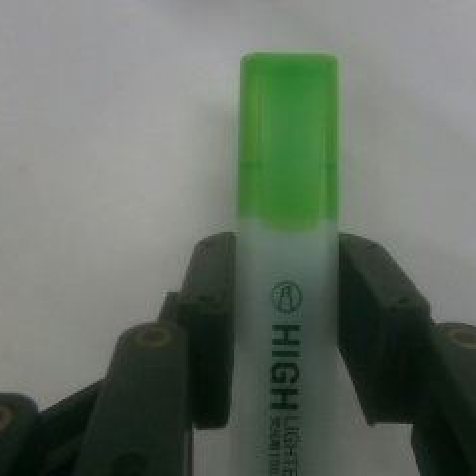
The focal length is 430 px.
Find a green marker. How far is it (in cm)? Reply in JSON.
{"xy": [286, 233], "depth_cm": 8.0}
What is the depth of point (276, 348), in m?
0.080
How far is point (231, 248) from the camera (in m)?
0.089
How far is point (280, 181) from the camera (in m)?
0.080
